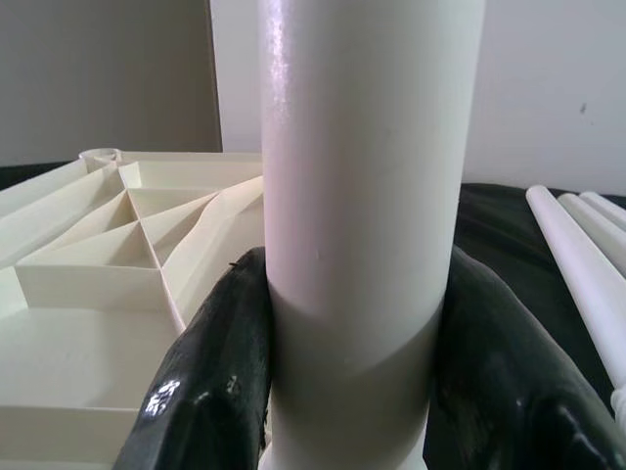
Depth-wise, the point at 595,298 exceeds the leg at 363,196 by 14.3 centimetres.
The point at 441,290 lies at roughly 7.0 centimetres from the camera.
Along the camera's viewing axis, the point at 16,276 is 24.3 centimetres out.
In the comparison between the point at 330,209 and the point at 104,165, the closer to the camera is the point at 330,209.
The point at 303,171 has a depth from the camera of 6.2 centimetres.
From where the picture was taken, the point at 320,180 is about 6.1 centimetres away.
